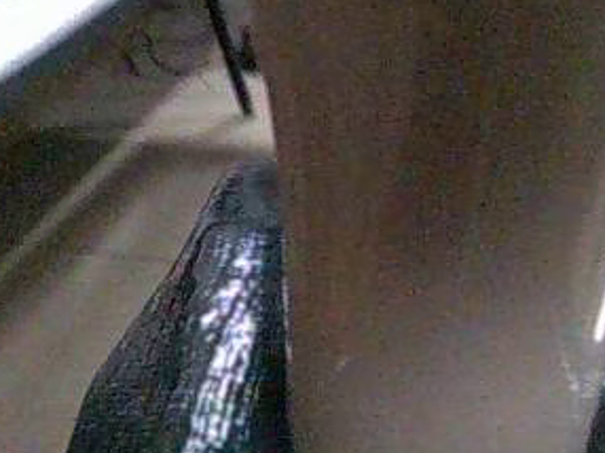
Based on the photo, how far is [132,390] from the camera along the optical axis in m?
0.06

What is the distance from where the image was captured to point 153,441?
0.190 feet

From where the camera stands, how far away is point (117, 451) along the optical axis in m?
0.06

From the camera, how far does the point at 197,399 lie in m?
0.06

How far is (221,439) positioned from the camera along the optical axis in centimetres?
5.7

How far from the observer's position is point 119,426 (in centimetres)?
6.1

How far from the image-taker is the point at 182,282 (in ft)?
0.23

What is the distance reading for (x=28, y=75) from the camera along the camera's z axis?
19.26 inches

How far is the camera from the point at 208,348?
0.06 metres
